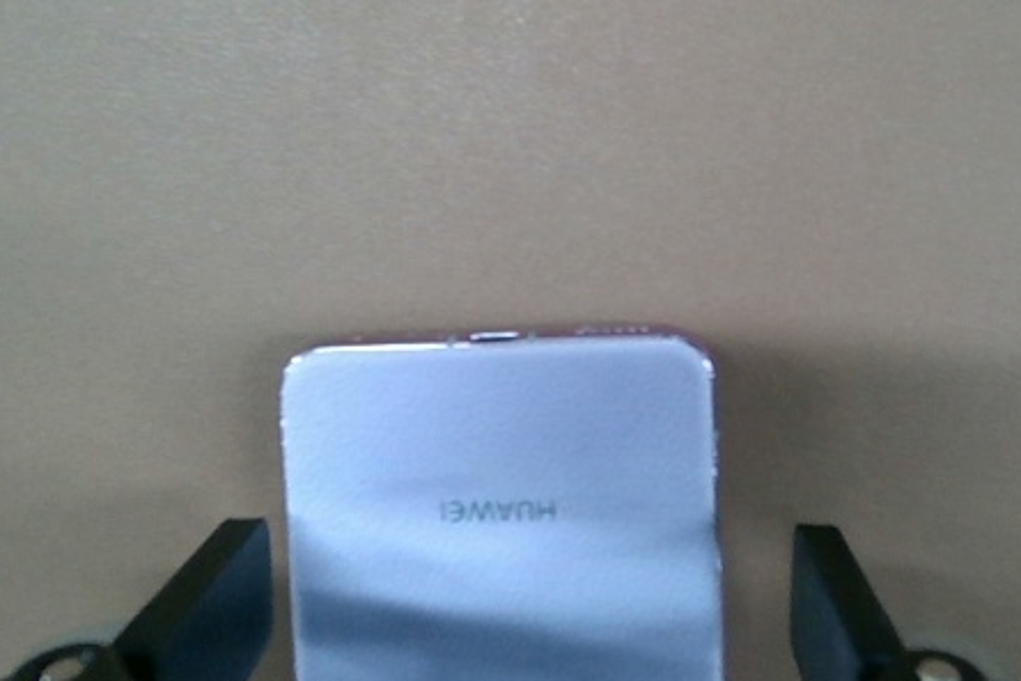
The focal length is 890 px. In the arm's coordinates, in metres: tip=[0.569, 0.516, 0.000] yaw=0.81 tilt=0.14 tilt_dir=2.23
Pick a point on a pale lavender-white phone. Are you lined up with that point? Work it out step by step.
Pale lavender-white phone: pixel (501, 553)
Spot straight below the gripper: (539, 546)
Offset right in the picture: about -0.006 m
Offset up in the picture: about 0.004 m
Picture right, in the arm's axes = (cos(yaw), sin(yaw)) = (cos(0.81), sin(0.81)) = (0.689, 0.724)
Picture up, in the arm's axes = (-sin(yaw), cos(yaw)) = (-0.724, 0.689)
Move = offset right * picture right + offset up * picture up = -0.006 * (0.689, 0.724) + 0.004 * (-0.724, 0.689) = (-0.007, -0.002) m
Goal = tip + move = (0.569, 0.516) + (-0.007, -0.002) = (0.562, 0.514) m
Length of the move = sqrt((-0.007)^2 + (-0.002)^2) = 0.007 m
Lined up (within 0.02 m)? 0.007 < 0.02, so yes
